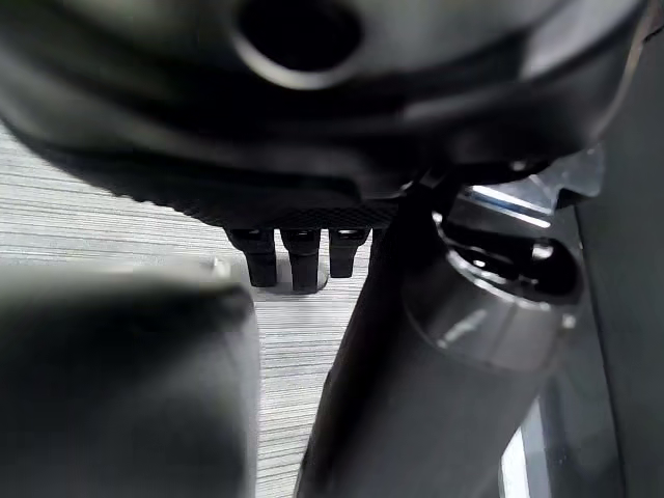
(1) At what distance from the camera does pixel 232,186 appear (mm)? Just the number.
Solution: 65
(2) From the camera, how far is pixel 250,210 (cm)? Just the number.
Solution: 7.7
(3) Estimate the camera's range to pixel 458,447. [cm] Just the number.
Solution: 7.2
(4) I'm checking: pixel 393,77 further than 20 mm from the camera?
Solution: Yes.
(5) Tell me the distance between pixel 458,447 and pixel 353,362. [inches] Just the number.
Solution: 1.2
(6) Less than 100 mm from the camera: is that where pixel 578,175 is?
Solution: Yes.
